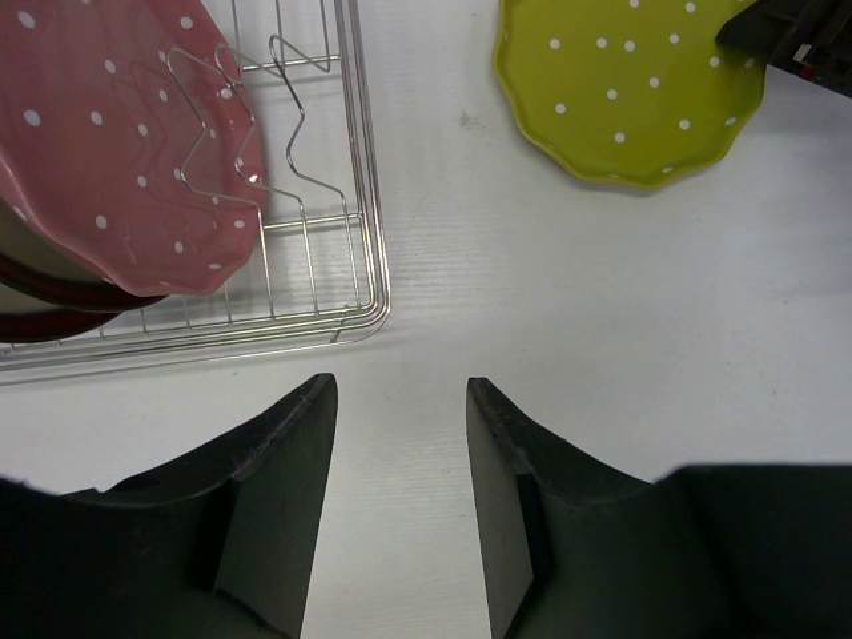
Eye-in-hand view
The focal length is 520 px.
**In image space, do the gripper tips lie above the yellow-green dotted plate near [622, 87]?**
No.

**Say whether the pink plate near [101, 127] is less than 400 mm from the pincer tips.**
Yes

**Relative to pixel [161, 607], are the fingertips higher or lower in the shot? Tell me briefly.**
In the shot, the fingertips appear higher than pixel [161, 607].

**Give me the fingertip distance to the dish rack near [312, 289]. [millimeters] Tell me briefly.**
Close to 240 mm.

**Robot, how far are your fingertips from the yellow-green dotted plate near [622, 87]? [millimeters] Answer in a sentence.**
That's about 328 mm.

